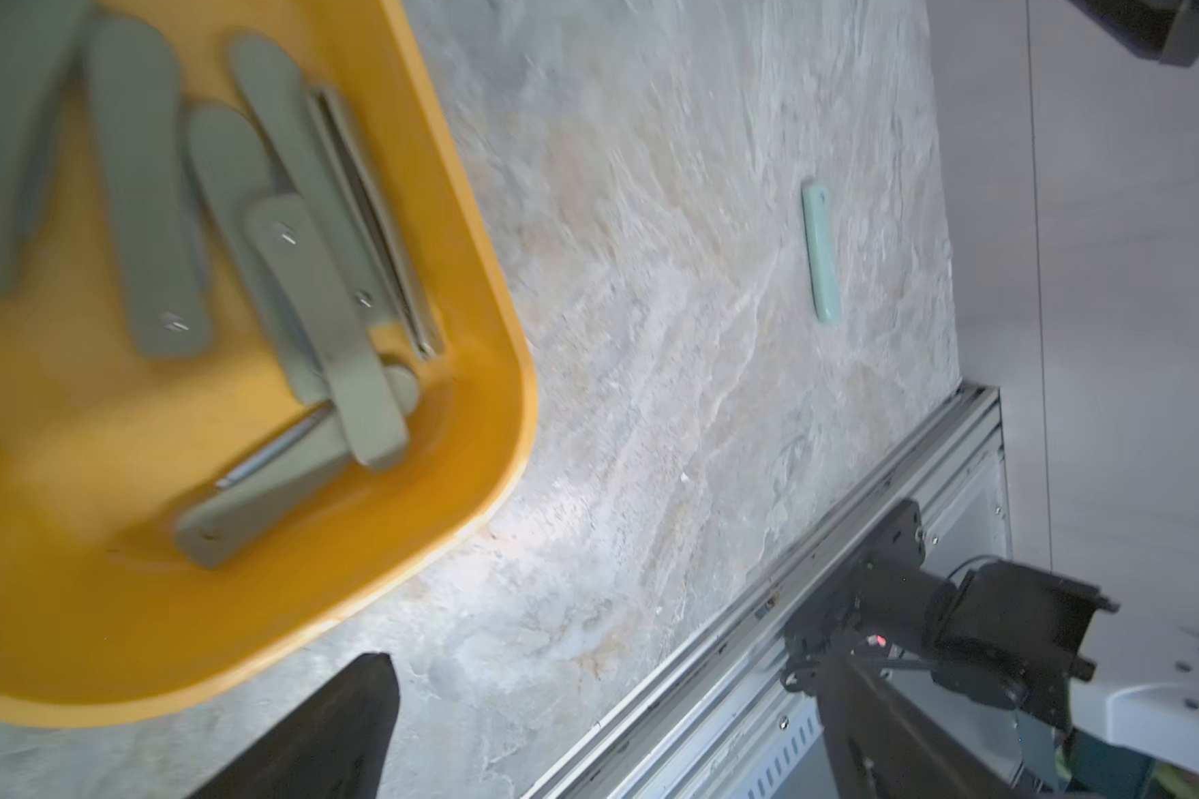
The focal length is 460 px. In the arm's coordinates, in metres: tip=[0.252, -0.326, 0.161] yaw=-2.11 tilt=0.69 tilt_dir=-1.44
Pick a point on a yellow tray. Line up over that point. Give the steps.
Yellow tray: at (111, 632)
Spot straight below the gripper: (442, 504)
Gap right in the picture ≈ -0.103 m
Gap up in the picture ≈ -0.014 m
Picture right, in the arm's axes = (cos(yaw), sin(yaw)) = (cos(-2.11), sin(-2.11)) = (-0.513, -0.858)
Picture up, in the arm's axes = (-sin(yaw), cos(yaw)) = (0.858, -0.513)
Move = gap right × picture right + gap up × picture up = -0.103 × (-0.513, -0.858) + (-0.014) × (0.858, -0.513) = (0.041, 0.096) m
New position = tip + move = (0.252, -0.326) + (0.041, 0.096) = (0.293, -0.230) m
Distance to move = √(0.041² + 0.096²) = 0.104 m
Lined up before the move (within 0.02 m)? 0.104 ≥ 0.02, so no
